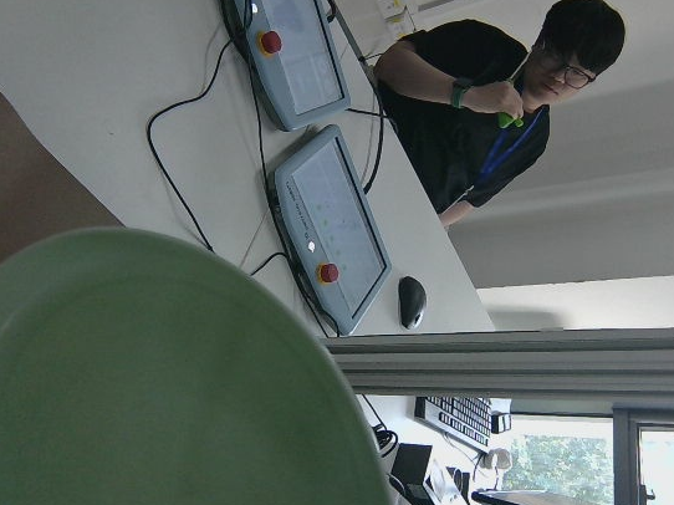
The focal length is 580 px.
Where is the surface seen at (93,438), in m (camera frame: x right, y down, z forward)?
(-0.087, 0.067, 0.210)

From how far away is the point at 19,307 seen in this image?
0.21 m

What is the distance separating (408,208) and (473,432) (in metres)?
0.59

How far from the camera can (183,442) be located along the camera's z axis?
212mm

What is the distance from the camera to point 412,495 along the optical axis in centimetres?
105.5

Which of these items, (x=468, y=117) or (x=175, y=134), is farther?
(x=468, y=117)

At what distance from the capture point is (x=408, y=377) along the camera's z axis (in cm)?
51.1

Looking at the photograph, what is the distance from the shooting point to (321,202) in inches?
35.80

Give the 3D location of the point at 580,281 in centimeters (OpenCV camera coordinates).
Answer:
(97.4, 11.7, 228.5)

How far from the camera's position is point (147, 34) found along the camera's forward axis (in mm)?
687

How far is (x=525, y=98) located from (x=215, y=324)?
1473 millimetres

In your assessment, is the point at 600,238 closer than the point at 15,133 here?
No

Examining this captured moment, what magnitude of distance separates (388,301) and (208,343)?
915mm

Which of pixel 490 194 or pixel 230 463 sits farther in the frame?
pixel 490 194

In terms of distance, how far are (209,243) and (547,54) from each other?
1.09 m

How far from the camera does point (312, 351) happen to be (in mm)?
214

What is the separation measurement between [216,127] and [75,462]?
0.62 m

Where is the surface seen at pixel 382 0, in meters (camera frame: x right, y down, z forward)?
(0.176, -0.977, 2.239)

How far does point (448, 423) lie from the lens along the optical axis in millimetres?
1276

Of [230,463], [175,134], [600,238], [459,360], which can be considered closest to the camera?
[230,463]

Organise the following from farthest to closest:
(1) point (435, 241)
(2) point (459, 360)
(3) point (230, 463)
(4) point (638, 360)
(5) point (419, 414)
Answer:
(1) point (435, 241)
(5) point (419, 414)
(2) point (459, 360)
(4) point (638, 360)
(3) point (230, 463)

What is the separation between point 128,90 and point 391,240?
24.77 inches

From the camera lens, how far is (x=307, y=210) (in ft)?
2.88
